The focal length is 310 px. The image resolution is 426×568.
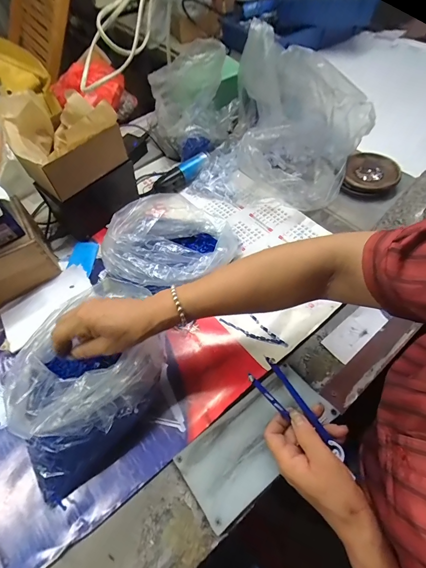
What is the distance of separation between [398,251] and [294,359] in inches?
9.08

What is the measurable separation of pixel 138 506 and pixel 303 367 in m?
0.271

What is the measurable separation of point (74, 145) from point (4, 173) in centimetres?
25.9

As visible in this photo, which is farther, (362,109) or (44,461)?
(362,109)

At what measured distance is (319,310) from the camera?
1.538ft

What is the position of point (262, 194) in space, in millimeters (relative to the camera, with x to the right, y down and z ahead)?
(104, -188, 644)

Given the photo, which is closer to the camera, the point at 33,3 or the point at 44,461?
the point at 44,461

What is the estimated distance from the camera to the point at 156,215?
516mm

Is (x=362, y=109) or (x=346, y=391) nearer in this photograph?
(x=346, y=391)

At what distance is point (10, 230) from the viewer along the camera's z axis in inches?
18.49

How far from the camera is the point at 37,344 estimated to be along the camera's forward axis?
0.392m

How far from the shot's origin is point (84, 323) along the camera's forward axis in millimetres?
341

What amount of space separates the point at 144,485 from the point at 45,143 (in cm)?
55.6

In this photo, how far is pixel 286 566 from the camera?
741mm

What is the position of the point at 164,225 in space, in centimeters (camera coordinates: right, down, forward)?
(-8.5, -10.3, 54.5)

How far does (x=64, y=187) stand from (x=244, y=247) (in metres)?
0.325

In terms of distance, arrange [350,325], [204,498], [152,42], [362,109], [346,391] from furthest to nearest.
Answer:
[152,42] > [362,109] > [350,325] > [346,391] > [204,498]

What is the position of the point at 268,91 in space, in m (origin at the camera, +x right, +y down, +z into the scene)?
(0.107, -0.372, 0.593)

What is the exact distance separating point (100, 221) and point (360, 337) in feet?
1.670

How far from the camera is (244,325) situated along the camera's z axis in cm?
48.3

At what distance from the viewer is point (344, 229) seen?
600 mm

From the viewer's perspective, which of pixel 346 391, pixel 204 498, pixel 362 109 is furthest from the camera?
pixel 362 109

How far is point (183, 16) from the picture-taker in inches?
42.35
